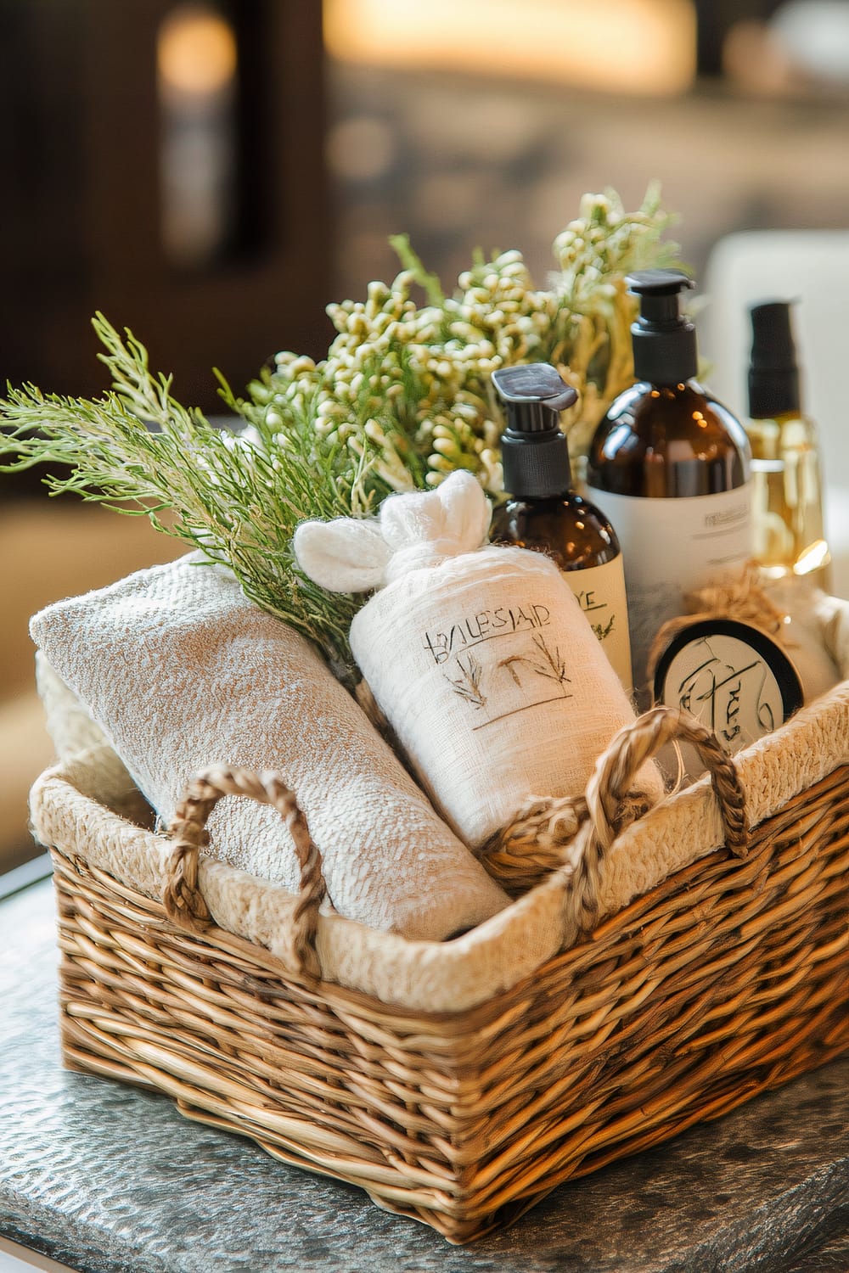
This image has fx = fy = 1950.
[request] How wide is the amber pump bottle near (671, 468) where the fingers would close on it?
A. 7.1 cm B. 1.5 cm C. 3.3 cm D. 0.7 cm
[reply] A
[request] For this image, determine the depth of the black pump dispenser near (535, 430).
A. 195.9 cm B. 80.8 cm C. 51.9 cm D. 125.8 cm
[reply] B
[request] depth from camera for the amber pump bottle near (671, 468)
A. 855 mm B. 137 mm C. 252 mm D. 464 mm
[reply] A
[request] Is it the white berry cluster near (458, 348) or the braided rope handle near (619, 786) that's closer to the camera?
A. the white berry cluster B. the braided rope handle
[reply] B
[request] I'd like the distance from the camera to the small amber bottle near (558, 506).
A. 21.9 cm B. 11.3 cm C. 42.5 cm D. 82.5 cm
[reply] D
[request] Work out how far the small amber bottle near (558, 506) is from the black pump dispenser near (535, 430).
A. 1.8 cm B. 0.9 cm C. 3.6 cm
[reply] C
